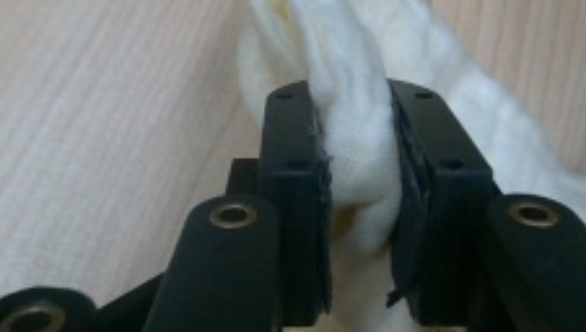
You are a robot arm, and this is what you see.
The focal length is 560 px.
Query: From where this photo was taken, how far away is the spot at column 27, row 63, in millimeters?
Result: Along the camera's viewing axis, the spot at column 27, row 63 is 148 mm out.
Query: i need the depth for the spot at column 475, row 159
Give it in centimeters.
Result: In camera coordinates, the spot at column 475, row 159 has a depth of 8.3 cm.
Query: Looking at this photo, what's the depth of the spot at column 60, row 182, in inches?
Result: The spot at column 60, row 182 is at a depth of 5.4 in.
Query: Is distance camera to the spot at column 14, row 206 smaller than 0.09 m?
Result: No.
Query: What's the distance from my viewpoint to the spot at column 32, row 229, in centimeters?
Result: The camera is separated from the spot at column 32, row 229 by 13.4 cm.
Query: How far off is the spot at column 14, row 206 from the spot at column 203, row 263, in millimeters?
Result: The distance from the spot at column 203, row 263 to the spot at column 14, row 206 is 88 mm.
